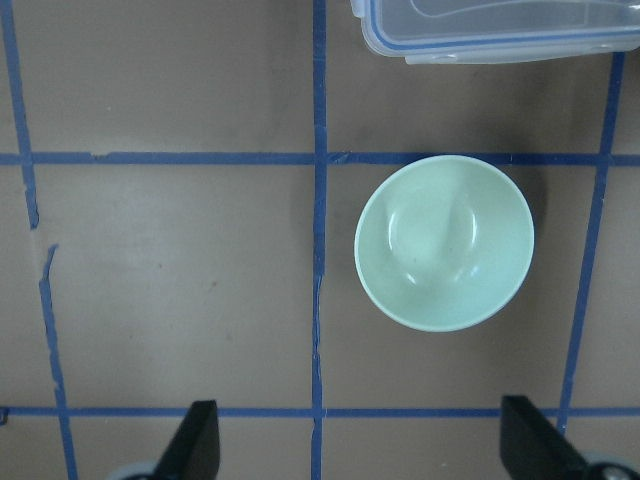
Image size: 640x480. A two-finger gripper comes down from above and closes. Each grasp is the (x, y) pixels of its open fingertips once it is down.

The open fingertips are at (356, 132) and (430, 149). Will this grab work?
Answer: No

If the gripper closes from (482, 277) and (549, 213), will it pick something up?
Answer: No

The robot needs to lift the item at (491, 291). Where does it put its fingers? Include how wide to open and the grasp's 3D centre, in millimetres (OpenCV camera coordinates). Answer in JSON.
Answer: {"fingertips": [[440, 232], [510, 169]], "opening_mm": 72, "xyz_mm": [122, -31, 370]}

